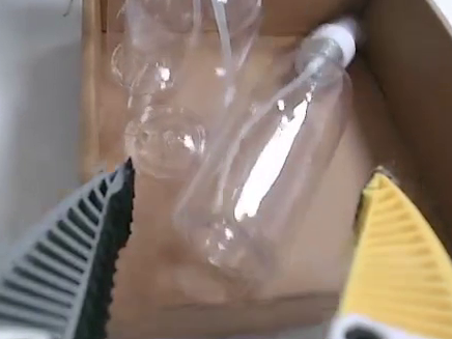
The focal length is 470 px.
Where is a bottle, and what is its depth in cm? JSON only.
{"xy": [241, 208], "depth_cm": 18.3}
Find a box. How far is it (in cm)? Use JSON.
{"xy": [427, 116], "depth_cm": 21.3}
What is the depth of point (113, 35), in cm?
25.0
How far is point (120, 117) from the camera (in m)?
0.215
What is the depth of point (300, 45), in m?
0.263
